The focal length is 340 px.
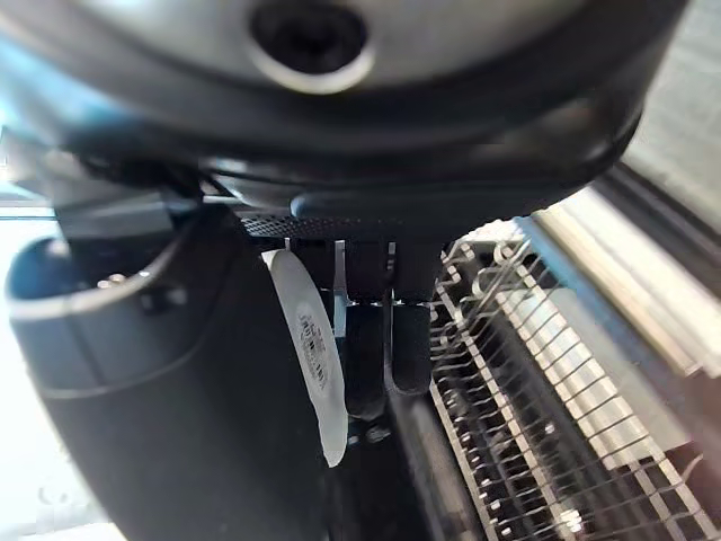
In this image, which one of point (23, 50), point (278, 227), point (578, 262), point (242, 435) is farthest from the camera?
point (578, 262)

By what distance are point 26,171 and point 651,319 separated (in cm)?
30.7

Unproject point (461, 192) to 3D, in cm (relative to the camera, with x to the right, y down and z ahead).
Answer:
(1.9, -1.7, 6.2)

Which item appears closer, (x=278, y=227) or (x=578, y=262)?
(x=278, y=227)

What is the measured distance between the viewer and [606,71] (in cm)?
4.5

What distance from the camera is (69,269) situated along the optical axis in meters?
0.051

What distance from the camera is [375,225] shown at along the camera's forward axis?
3.36 inches

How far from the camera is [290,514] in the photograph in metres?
0.070

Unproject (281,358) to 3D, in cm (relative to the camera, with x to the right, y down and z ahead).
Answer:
(-1.6, 1.6, 7.1)

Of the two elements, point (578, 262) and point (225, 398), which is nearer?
point (225, 398)

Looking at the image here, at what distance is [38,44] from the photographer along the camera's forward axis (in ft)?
0.128

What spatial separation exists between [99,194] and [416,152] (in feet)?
0.154

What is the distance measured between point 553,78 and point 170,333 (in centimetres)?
6.4

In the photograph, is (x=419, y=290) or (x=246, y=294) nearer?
(x=246, y=294)

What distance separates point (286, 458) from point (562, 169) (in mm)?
76

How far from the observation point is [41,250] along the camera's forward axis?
0.168 ft

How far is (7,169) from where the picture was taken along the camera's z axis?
0.051m

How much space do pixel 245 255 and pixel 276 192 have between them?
1.3 centimetres

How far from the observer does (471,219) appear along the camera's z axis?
0.076 m

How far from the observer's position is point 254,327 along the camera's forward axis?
0.210ft

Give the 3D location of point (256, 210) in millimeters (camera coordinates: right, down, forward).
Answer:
(-21, -15, 71)

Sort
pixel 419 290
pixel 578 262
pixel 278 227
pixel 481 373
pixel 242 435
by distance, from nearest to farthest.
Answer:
1. pixel 242 435
2. pixel 278 227
3. pixel 419 290
4. pixel 578 262
5. pixel 481 373
